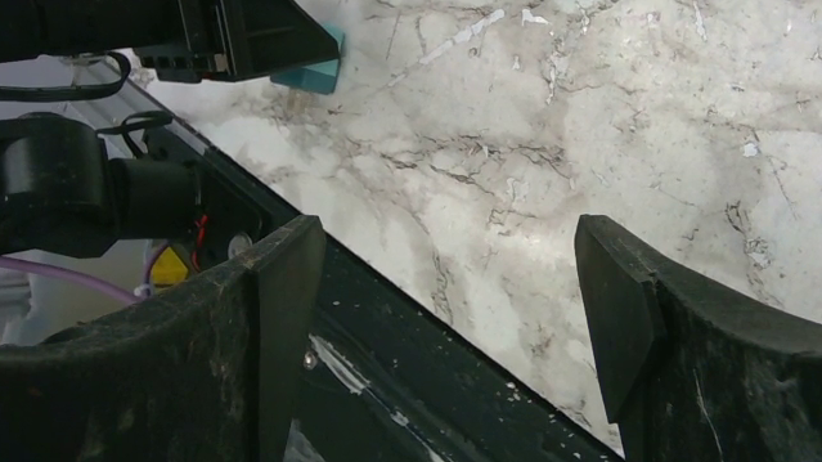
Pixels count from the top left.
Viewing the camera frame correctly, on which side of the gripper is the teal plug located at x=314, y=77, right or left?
Left.
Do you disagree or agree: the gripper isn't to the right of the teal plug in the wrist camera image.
Disagree.
